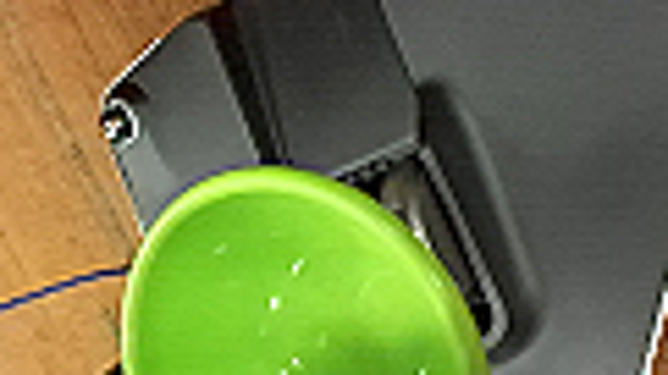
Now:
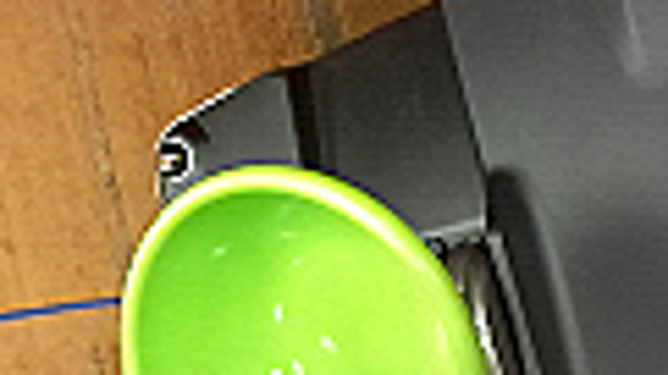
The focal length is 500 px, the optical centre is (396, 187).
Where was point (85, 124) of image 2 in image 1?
[34, 97]
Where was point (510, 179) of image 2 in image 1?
[438, 89]
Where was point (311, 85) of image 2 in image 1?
[237, 23]
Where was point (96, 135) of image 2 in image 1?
[48, 106]
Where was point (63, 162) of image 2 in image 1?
[24, 140]
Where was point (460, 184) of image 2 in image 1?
[393, 103]
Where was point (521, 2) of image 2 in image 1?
out of view
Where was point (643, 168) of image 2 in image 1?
[560, 57]
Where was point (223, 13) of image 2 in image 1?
out of view
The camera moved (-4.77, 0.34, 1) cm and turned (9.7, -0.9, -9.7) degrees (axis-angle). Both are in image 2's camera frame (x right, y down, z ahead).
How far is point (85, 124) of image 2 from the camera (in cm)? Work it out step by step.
Match in image 1: (34, 97)
Lens distortion: small
Corrected for the turn = (34, 97) rotated by (-9.7, 0.9, 9.7) degrees = (67, 126)
Shift in x = 67 - 85 = -18 px
Pixels from centre = 67 - 396 = -329 px
Depth = (focal length · move right - pixels from centre · move ahead) / shift = (500 · (-4.77) - (-329) · 1) / (-18) = (-2385 - (-329)) / (-18) = -2056 / (-18) = 114.2 cm
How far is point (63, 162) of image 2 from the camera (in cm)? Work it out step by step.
Match in image 1: (24, 140)
Lens distortion: small
Corrected for the turn = (24, 140) rotated by (-9.7, 0.9, 9.7) degrees = (46, 164)
Shift in x = 46 - 63 = -17 px
Pixels from centre = 46 - 396 = -350 px
Depth = (focal length · move right - pixels from centre · move ahead) / shift = (500 · (-4.77) - (-350) · 1) / (-17) = (-2385 - (-350)) / (-17) = -2035 / (-17) = 119.7 cm
